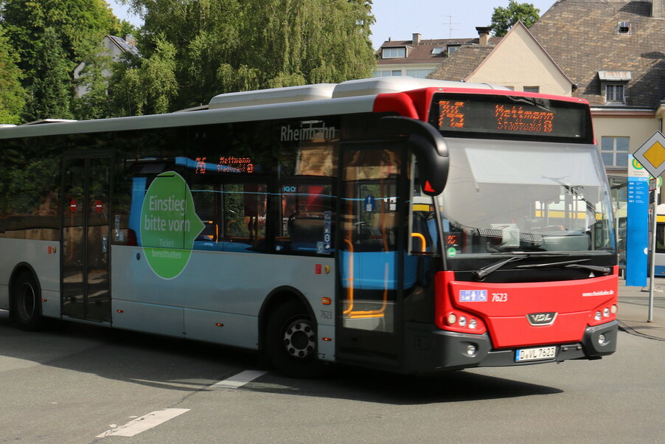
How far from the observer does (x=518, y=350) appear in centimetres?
956

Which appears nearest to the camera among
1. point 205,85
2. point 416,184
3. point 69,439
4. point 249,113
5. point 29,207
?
point 69,439

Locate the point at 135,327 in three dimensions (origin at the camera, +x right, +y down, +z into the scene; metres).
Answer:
(-2.55, 1.37, 13.39)

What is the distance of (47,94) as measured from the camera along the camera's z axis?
250 ft

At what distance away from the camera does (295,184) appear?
10.8m

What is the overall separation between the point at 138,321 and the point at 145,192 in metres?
1.67

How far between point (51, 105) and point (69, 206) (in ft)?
210

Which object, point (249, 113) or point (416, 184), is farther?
point (249, 113)

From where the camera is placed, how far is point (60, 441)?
25.6ft

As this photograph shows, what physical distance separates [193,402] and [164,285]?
3456 mm

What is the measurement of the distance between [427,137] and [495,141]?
1147 millimetres

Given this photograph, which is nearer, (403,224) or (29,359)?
(403,224)

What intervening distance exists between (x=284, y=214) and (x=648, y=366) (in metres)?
4.95

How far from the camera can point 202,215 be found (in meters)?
12.2

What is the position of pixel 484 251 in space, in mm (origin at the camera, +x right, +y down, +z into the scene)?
(1366, 262, 9329)

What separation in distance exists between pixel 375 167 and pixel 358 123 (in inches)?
20.2

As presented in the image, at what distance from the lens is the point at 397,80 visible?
10437 mm

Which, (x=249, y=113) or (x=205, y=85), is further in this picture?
(x=205, y=85)

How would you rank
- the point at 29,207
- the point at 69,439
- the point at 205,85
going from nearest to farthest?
1. the point at 69,439
2. the point at 29,207
3. the point at 205,85

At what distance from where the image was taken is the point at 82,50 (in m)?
78.8

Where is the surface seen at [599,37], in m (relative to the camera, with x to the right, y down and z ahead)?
(16.90, -11.71, 66.22)

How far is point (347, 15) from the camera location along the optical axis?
44643 millimetres

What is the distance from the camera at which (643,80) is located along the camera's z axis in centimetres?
6301
